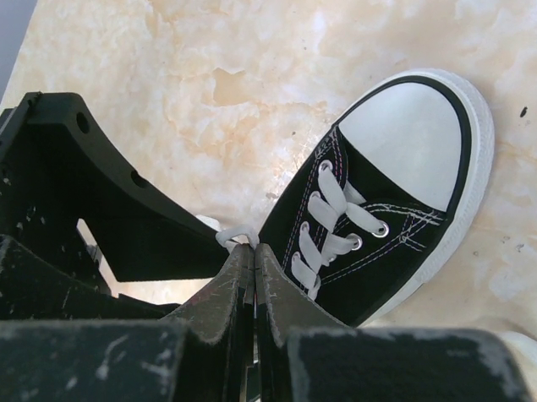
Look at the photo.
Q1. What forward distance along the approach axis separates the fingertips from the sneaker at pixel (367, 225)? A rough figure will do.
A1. 3 cm

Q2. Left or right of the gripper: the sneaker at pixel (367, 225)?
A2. Right

